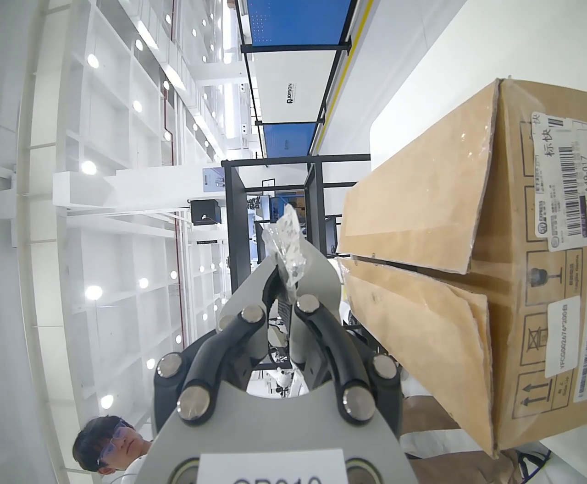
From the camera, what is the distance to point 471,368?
144mm

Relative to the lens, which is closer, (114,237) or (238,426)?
(238,426)

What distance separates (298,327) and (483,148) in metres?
0.15

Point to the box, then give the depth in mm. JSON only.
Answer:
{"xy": [426, 256], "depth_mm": 173}

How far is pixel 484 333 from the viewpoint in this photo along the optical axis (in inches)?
5.12

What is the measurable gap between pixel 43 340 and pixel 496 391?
148.77 inches

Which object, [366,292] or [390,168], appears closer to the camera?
[390,168]

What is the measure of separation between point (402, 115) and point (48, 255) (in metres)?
3.62

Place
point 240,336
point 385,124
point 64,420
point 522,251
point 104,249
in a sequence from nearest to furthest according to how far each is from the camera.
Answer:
point 240,336 → point 522,251 → point 385,124 → point 64,420 → point 104,249

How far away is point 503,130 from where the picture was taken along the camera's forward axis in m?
0.12

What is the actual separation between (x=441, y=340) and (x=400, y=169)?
0.16 meters

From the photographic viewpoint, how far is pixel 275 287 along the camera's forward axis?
0.11 meters

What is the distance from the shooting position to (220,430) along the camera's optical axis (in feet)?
0.18

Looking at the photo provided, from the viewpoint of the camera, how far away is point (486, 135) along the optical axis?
0.408 ft

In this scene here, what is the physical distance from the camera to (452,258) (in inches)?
5.65

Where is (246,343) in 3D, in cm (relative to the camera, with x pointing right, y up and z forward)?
(-1.4, -3.6, 7.7)

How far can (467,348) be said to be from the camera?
0.485 ft

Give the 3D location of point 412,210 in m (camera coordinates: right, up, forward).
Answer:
(0.116, 0.027, 0.198)

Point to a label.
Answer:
(558, 184)
